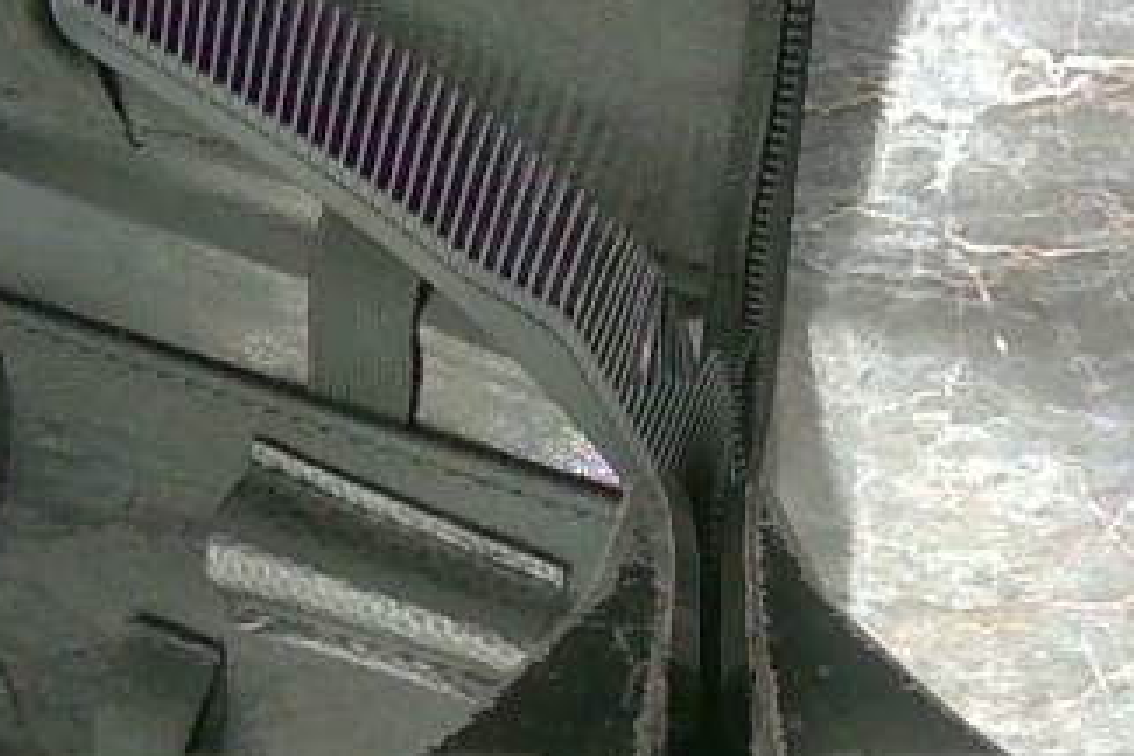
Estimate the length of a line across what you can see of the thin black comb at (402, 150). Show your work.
True span ≈ 2.2 cm
Edge pixels: (350, 218), (453, 86)
Span in pixels = √((453 − 350)² + (218 − 86)²) = 167 px
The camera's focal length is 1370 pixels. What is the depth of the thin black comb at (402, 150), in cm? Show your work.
Distance from the camera = focal length × true span ÷ span in pixels = 1370 × 2.2 ÷ 167 = 18.0 cm
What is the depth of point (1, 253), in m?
0.210
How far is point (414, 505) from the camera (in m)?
0.195
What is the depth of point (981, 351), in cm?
16.6
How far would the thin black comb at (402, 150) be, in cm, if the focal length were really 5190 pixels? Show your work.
Distance from the camera = focal length × true span ÷ span in pixels = 5190 × 2.2 ÷ 167 = 68.4 cm
